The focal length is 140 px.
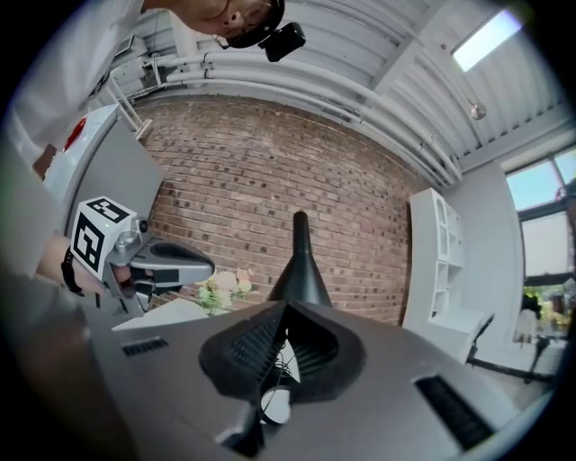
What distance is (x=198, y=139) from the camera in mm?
837

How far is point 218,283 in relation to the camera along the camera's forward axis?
0.348 metres

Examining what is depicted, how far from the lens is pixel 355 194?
103.9cm

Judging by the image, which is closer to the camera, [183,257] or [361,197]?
[183,257]

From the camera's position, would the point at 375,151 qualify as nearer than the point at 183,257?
No

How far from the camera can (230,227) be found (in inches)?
31.15

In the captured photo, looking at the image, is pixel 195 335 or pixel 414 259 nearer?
pixel 195 335

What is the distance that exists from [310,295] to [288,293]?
4.4 cm

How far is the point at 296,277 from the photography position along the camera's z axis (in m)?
0.269

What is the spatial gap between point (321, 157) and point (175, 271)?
118.2 centimetres

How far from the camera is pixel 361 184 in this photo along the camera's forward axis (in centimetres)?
107.6

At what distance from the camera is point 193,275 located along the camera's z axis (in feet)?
0.515

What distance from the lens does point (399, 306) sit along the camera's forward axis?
980mm

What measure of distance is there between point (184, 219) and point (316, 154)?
1.084 metres

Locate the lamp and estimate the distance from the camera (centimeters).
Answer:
(301,263), 29.2 centimeters

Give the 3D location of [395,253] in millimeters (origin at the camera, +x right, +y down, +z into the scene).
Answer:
(976, 210, 1049)

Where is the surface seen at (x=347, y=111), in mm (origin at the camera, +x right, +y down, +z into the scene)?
(604, -1219, 1060)

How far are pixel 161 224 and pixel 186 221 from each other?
0.630ft
